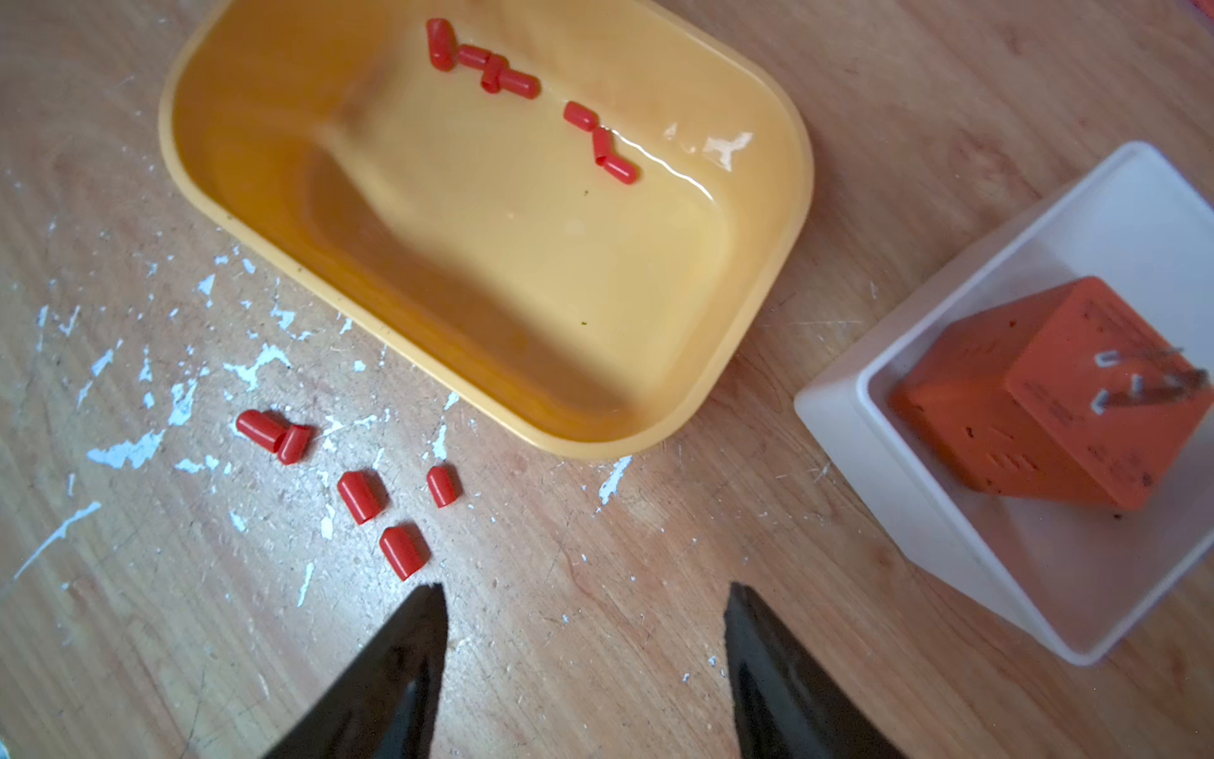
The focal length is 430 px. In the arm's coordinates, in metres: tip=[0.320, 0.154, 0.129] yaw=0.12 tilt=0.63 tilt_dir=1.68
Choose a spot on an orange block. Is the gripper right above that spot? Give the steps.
Orange block: pixel (1051, 396)
Going straight down, the gripper lands at: (593, 523)
Offset right in the image ~ 0.163 m
Offset up in the image ~ 0.053 m
Image right, in the arm's axes = (cos(yaw), sin(yaw)) = (cos(0.12), sin(0.12)) = (0.993, 0.120)
Image up, in the arm's axes = (-sin(yaw), cos(yaw)) = (-0.120, 0.993)
Move = offset right * image right + offset up * image up = 0.163 * (0.993, 0.120) + 0.053 * (-0.120, 0.993) = (0.155, 0.072) m
Target = tip + move = (0.320, 0.154) + (0.155, 0.072) = (0.475, 0.226) m
Length of the move = sqrt(0.155**2 + 0.072**2) = 0.171 m
Lined up (within 0.02 m)? 0.171 >= 0.02, so no
